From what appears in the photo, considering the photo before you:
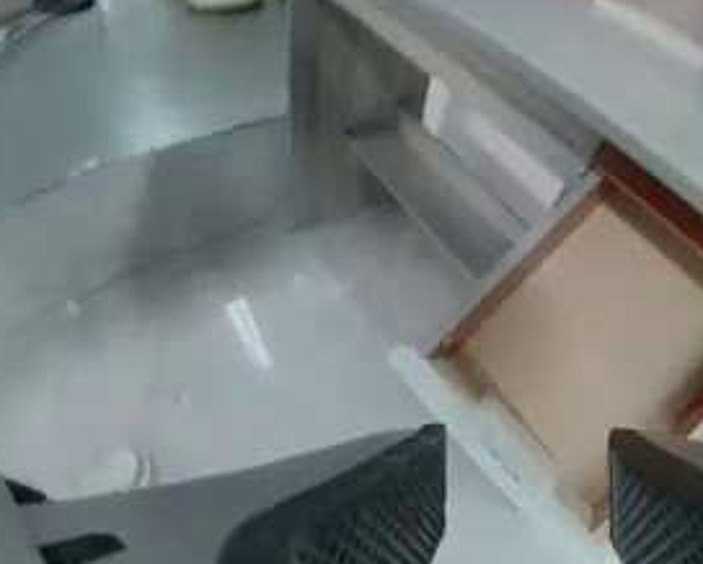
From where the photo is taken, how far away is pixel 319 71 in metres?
0.774

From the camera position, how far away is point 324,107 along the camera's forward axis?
0.845m

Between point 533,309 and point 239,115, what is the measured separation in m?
0.847

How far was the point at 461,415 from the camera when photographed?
0.882 feet

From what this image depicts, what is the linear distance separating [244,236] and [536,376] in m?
0.923

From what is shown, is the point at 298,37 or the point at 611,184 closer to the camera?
the point at 611,184

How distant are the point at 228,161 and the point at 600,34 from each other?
830mm

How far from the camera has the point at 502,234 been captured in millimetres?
750

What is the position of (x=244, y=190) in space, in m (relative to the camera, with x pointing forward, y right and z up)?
(1.019, -0.271, 0.219)

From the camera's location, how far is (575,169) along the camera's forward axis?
10.30 inches

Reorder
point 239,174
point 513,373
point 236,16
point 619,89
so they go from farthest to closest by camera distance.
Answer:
point 236,16, point 239,174, point 513,373, point 619,89

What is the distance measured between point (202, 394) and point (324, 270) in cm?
39.2

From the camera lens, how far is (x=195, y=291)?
3.246 ft

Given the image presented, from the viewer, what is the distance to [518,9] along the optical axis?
0.300 meters

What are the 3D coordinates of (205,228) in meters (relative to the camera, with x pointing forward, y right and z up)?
(1.046, -0.369, 0.126)

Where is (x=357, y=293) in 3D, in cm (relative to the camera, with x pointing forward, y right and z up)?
(98.3, 1.4, -2.8)

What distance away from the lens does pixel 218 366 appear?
87.8 cm

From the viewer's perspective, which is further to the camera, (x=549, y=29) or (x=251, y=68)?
(x=251, y=68)

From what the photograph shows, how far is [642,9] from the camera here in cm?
42.3

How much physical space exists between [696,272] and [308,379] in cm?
74.7

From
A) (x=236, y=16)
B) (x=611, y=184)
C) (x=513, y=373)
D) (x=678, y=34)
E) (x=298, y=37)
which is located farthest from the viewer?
(x=236, y=16)

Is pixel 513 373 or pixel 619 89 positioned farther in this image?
pixel 513 373

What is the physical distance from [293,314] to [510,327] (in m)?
0.690
